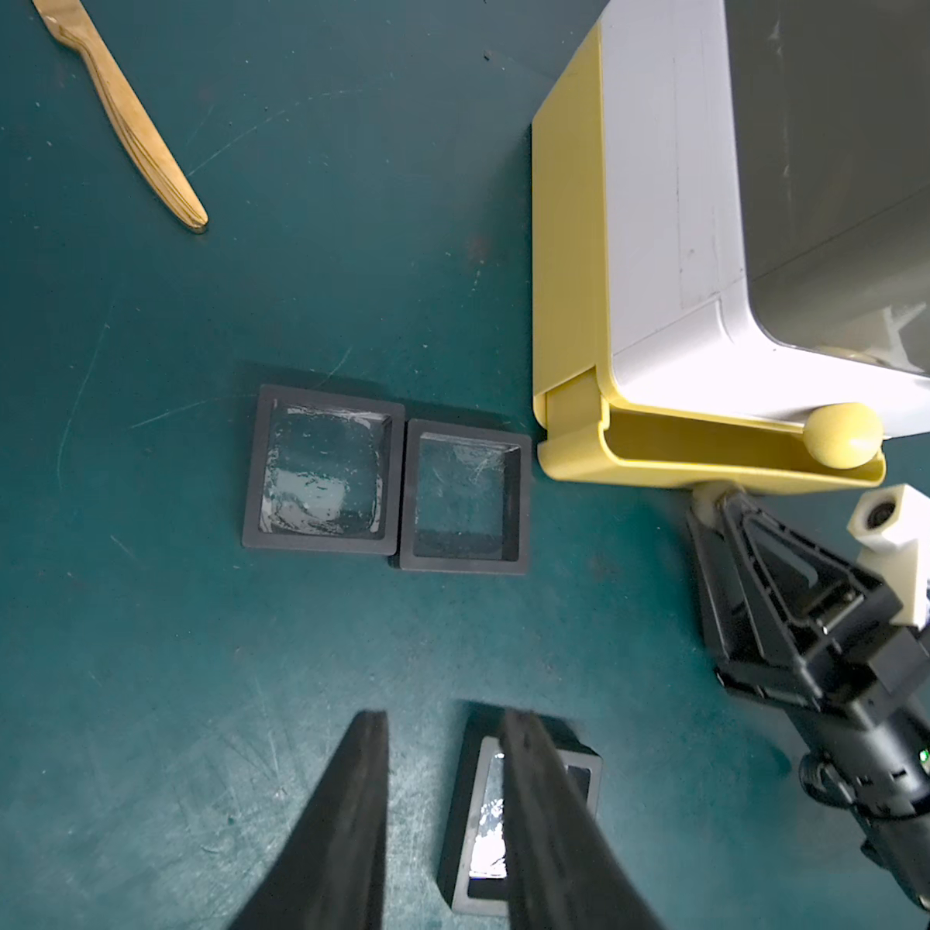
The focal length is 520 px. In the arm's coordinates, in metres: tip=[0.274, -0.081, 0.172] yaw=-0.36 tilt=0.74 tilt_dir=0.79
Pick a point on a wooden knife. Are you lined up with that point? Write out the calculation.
Wooden knife: pixel (122, 122)
Going straight down, the gripper lands at: (331, 637)
Error right in the picture ≈ -0.107 m
Error up in the picture ≈ 0.222 m
Picture right, in the arm's axes = (cos(yaw), sin(yaw)) = (cos(-0.36), sin(-0.36)) = (0.936, -0.352)
Picture up, in the arm's axes = (-sin(yaw), cos(yaw)) = (0.352, 0.936)
Move = error right · picture right + error up · picture up = -0.107 · (0.936, -0.352) + 0.222 · (0.352, 0.936) = (-0.022, 0.245) m
New position = tip + move = (0.274, -0.081) + (-0.022, 0.245) = (0.252, 0.164) m
Distance to move = √((-0.022)² + 0.245²) = 0.246 m
Lined up (within 0.02 m)? 0.246 ≥ 0.02, so no
